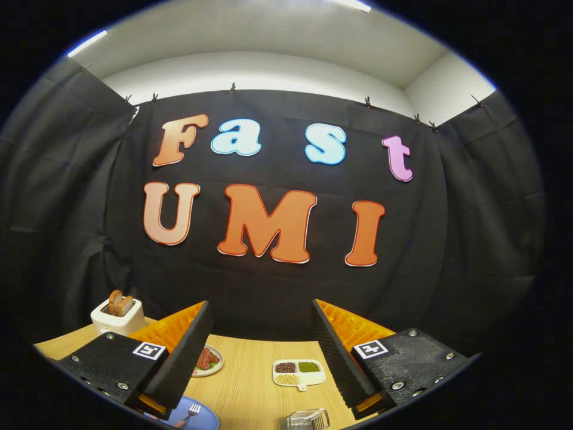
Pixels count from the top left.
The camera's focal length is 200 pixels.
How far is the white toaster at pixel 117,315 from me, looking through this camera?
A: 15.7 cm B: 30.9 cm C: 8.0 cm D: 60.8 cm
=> B
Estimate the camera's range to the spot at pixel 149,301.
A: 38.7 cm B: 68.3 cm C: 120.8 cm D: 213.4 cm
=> B
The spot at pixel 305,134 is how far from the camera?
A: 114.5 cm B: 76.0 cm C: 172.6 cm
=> B
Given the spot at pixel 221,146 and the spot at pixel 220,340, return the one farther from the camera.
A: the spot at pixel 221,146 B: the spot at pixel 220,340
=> A
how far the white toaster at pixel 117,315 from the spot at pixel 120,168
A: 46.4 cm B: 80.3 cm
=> B
